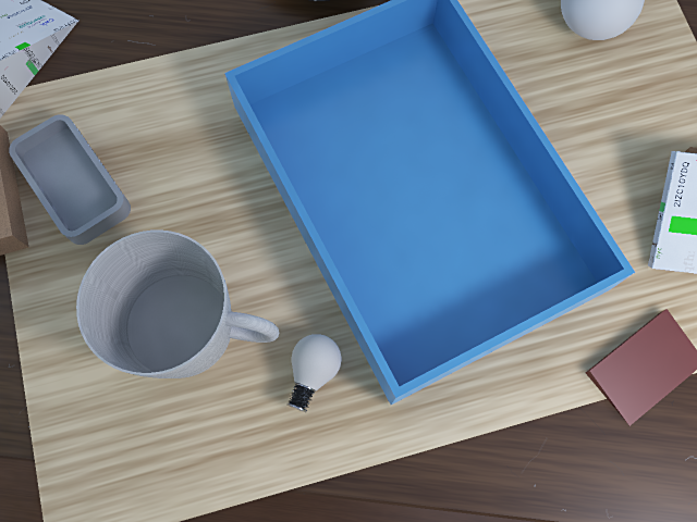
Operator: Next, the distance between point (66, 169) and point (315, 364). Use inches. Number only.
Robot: 10
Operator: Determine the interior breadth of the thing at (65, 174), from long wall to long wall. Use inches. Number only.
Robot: 2
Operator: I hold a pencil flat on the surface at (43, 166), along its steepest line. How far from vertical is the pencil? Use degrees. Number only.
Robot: 90
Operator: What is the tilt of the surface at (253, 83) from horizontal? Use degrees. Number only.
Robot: 90
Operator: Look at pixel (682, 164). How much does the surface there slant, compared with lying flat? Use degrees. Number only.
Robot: 30
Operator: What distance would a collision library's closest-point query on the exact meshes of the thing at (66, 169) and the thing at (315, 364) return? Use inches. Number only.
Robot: 7
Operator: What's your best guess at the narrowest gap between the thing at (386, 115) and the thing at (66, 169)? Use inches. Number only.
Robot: 4
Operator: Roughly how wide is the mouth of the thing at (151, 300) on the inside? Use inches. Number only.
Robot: 4
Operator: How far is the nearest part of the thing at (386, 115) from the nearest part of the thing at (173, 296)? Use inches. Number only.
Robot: 2
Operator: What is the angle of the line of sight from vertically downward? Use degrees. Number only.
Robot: 17
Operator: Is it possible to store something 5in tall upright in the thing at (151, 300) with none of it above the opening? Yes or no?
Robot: no
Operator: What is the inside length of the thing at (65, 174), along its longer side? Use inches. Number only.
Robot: 4
